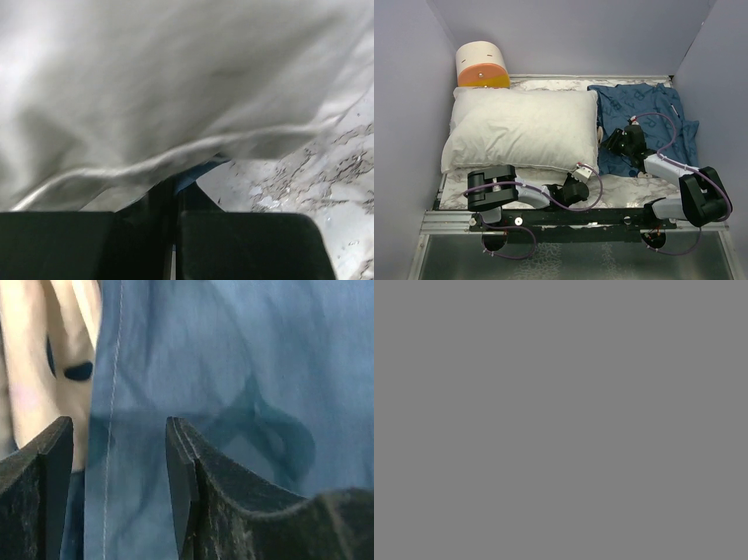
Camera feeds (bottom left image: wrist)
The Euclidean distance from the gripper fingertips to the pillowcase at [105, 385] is 1.6 cm.
